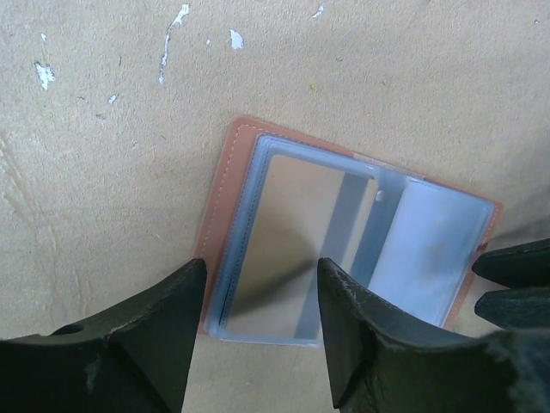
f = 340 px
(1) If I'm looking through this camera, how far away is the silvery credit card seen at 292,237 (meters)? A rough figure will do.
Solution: ~0.16 m
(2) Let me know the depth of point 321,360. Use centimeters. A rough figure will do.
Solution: ~19 cm
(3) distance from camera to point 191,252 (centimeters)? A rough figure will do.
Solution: ~15 cm
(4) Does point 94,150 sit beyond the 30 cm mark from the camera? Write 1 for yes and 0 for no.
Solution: 0
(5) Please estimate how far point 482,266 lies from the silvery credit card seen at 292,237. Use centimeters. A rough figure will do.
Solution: ~10 cm
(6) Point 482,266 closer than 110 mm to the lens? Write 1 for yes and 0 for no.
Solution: 0
